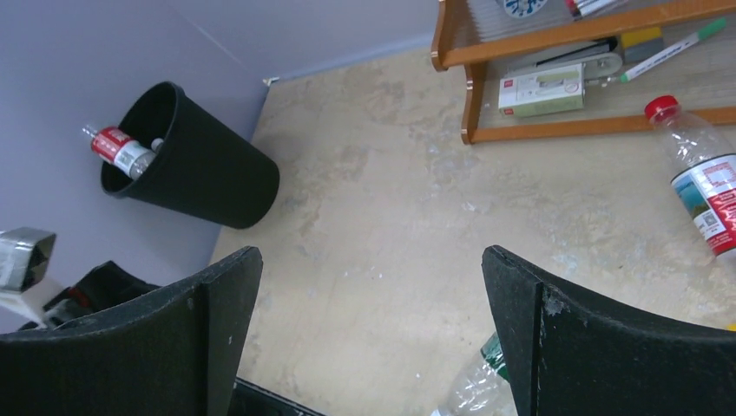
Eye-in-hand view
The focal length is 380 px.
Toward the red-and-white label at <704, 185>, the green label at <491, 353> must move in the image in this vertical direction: up.
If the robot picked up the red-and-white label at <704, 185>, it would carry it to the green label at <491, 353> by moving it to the left in the frame.
